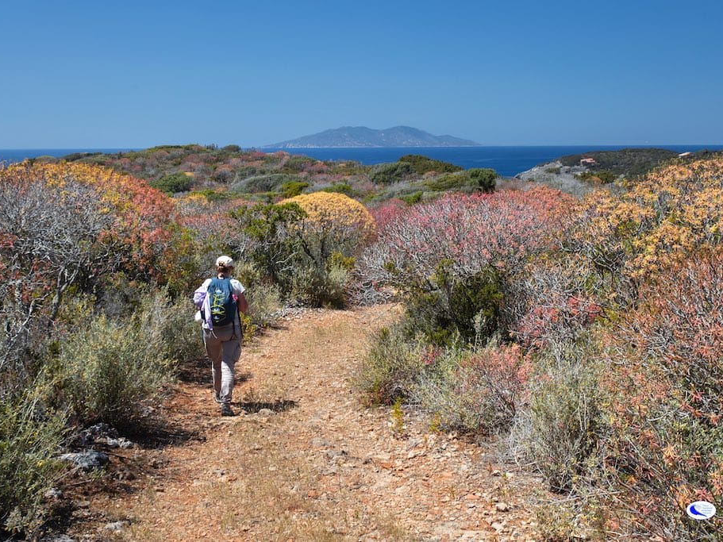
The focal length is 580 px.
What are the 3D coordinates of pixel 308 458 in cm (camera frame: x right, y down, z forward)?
(-49, 173, 533)

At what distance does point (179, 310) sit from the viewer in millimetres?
7888

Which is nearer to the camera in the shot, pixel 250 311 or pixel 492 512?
pixel 492 512

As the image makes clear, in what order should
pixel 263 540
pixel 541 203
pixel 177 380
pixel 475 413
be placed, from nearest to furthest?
pixel 263 540 < pixel 475 413 < pixel 177 380 < pixel 541 203

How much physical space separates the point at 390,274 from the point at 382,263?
978mm

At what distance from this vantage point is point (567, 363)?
4.94 m

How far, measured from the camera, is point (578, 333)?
18.9 ft

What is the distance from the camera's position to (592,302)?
5641mm

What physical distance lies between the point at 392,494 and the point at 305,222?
8963 millimetres

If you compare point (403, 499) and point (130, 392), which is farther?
point (130, 392)

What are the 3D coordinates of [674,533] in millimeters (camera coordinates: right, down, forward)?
(1576, 1321, 2944)

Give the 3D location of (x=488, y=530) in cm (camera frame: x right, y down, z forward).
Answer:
(85, 174, 389)

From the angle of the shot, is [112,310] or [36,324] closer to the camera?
[36,324]

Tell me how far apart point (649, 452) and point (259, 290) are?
807cm

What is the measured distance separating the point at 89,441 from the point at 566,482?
3867 millimetres

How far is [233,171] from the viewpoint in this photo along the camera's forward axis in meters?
41.5

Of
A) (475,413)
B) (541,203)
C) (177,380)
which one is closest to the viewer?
(475,413)

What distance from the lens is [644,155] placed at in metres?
48.1

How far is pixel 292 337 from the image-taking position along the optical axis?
9.58 meters

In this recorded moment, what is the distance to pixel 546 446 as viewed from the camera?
429cm

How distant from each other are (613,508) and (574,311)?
2.70 metres

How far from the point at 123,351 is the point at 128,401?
478 mm

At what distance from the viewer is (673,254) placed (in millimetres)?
5373
